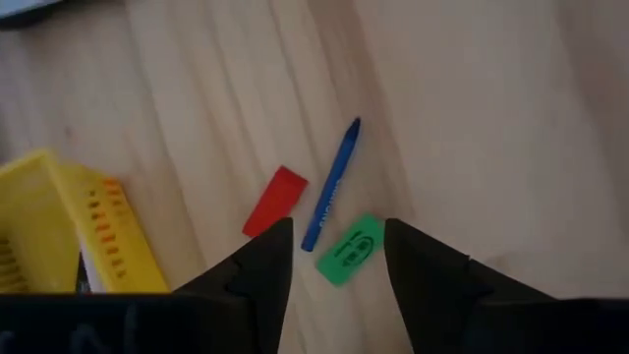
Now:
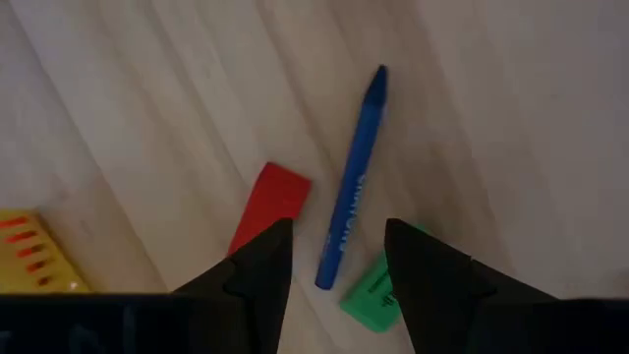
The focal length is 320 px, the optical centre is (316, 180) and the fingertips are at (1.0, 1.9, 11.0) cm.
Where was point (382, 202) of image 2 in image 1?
[349, 197]
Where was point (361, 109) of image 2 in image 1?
[342, 141]
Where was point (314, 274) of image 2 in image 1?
[301, 241]
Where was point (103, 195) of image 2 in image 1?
[167, 171]
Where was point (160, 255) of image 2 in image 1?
[199, 221]
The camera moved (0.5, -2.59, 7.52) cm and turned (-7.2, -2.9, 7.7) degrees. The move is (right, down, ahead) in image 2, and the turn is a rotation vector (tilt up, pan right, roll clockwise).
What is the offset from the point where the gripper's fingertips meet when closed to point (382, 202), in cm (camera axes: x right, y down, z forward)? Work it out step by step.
In image 1: (349, 197)
Lens distortion: small
With the camera's turn undone = (349, 197) rotated by (7.2, 2.9, -7.7) degrees = (365, 151)
Parallax in y = 151 - 202 = -51 px
Pixels from centre = 151 - 180 = -29 px
Depth = (focal length · move down - pixels from centre · move ahead) / parallax = (320 · (-2.59) - (-29) · 7.52) / (-51) = (-828.8 - (-218.08)) / (-51) = -610.72 / (-51) = 12.0 cm
Right of the camera = (x - centre x) · depth / focal length = (382 - 316) · 12.0 / 320 = 2.5 cm
Down from the camera = (y - centre y) · depth / focal length = (202 - 180) · 12.0 / 320 = 0.8 cm
Offset = (right, down, depth) - fingertips = (2.5, 0.8, 12.0) - (1.0, 1.9, 11.0) = (1.5, -1.1, 1.0) cm
Between the fingers? maybe
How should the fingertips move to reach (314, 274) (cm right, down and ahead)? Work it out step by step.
In image 1: (301, 241)
Lens distortion: small
With the camera's turn undone = (301, 241) rotated by (7.2, 2.9, -7.7) degrees = (323, 201)
Parallax in y = 201 - 274 = -73 px
Pixels from centre = 201 - 180 = 21 px
Depth = (focal length · move down - pixels from centre · move ahead) / parallax = (320 · (-2.59) - 21 · 7.52) / (-73) = (-828.8 - 157.92) / (-73) = -986.72 / (-73) = 13.5 cm
Right of the camera = (x - centre x) · depth / focal length = (314 - 316) · 13.5 / 320 = -0.1 cm
Down from the camera = (y - centre y) · depth / focal length = (274 - 180) · 13.5 / 320 = 4.0 cm
Offset = (right, down, depth) - fingertips = (-0.1, 4.0, 13.5) - (1.0, 1.9, 11.0) = (-1.1, 2.1, 2.5) cm
Between the fingers? no
